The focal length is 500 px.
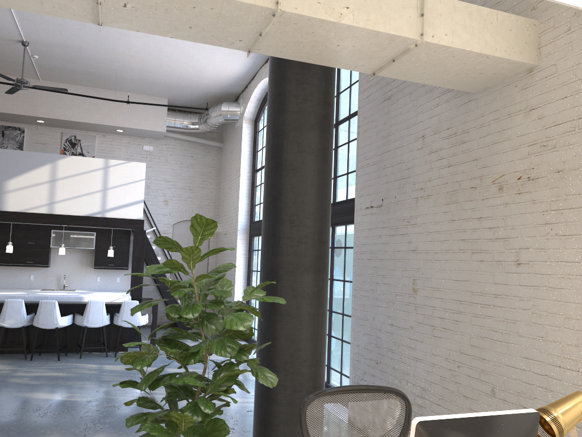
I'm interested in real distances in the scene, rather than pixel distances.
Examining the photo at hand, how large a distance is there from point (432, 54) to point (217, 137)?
10.4 m

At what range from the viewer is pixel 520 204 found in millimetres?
3283

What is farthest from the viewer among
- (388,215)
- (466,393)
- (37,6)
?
(388,215)

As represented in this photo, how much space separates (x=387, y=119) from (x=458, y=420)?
151 inches

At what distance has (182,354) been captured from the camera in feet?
4.80

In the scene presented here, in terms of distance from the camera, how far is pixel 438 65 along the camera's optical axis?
10.7 ft

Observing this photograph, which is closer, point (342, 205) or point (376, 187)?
point (376, 187)

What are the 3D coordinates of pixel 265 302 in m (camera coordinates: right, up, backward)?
(-0.18, -0.56, -3.69)

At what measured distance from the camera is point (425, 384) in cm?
414

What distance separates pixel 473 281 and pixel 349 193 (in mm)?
2937

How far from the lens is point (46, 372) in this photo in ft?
23.4

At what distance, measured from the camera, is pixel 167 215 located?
12517 millimetres

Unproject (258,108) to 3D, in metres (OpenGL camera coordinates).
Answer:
(-0.68, 2.49, -10.69)

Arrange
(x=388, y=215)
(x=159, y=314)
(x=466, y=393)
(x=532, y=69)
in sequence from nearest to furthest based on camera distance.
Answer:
1. (x=532, y=69)
2. (x=466, y=393)
3. (x=388, y=215)
4. (x=159, y=314)

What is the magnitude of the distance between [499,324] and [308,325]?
1.30 meters

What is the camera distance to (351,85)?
6.55 meters

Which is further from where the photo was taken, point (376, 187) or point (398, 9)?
point (376, 187)

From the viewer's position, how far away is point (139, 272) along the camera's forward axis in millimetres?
9615

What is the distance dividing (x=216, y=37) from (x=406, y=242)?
8.15 ft

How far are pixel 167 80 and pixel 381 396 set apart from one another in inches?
377

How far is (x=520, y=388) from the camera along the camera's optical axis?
10.5ft

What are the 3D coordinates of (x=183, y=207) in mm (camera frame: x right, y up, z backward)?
(-2692, 474, -12661)

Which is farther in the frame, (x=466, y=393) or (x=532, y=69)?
(x=466, y=393)
